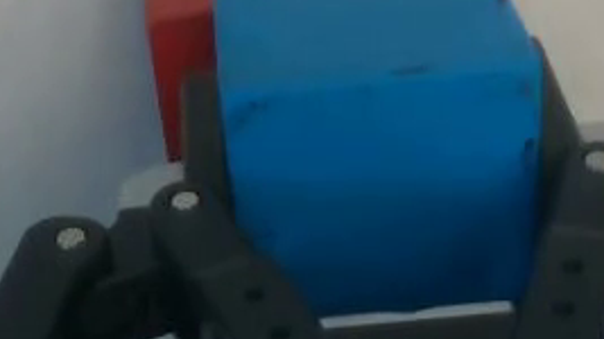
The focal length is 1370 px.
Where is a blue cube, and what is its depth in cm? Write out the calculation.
Position in the image: (376, 181)
Opposite edges: (226, 152), (538, 117)
Apparent size = sqrt((538 - 226)**2 + (152 - 117)**2) = 314 px
Real size ~ 4.3 cm
Distance = focal length * real size / apparent size = 1370 * 4.3 / 314 = 18.8 cm
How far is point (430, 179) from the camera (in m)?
0.20
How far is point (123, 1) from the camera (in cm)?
31.0
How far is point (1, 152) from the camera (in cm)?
32.9
